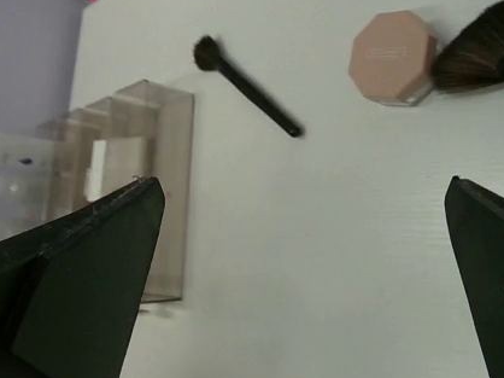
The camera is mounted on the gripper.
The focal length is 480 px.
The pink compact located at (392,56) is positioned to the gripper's right.
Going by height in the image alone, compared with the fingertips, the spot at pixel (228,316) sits lower.
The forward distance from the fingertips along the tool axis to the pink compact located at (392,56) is 0.168 m.
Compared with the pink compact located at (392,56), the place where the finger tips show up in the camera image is lower.
